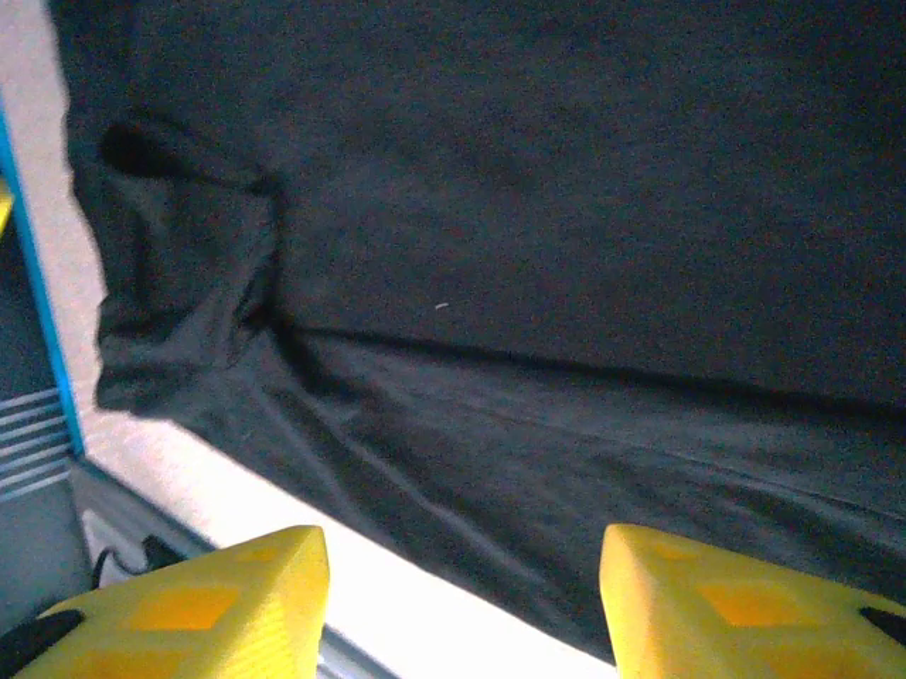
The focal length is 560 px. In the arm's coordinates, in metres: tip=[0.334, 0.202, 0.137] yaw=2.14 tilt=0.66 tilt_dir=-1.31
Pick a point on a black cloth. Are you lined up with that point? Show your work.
Black cloth: at (479, 269)
Where the gripper would land if lowered straight down: (678, 365)
Error right in the picture ≈ -0.083 m
Error up in the picture ≈ 0.027 m
Picture right, in the arm's axes = (cos(yaw), sin(yaw)) = (cos(2.14), sin(2.14)) = (-0.539, 0.842)
Picture up, in the arm's axes = (-sin(yaw), cos(yaw)) = (-0.842, -0.539)
Move = error right · picture right + error up · picture up = -0.083 · (-0.539, 0.842) + 0.027 · (-0.842, -0.539) = (0.022, -0.084) m
New position = tip + move = (0.334, 0.202) + (0.022, -0.084) = (0.356, 0.118) m
Length of the move = √(0.022² + (-0.084)²) = 0.087 m
Lined up (within 0.02 m)? 0.087 ≥ 0.02, so no
